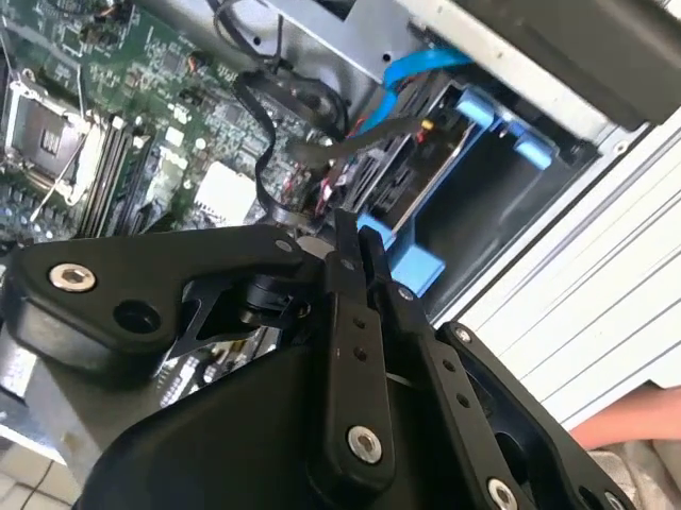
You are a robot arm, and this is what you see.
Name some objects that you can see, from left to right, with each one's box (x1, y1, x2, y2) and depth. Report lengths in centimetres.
1. green motherboard: [0, 0, 268, 242], 33.4 cm
2. black cable: [207, 0, 349, 137], 31.1 cm
3. black cable: [248, 71, 345, 140], 31.9 cm

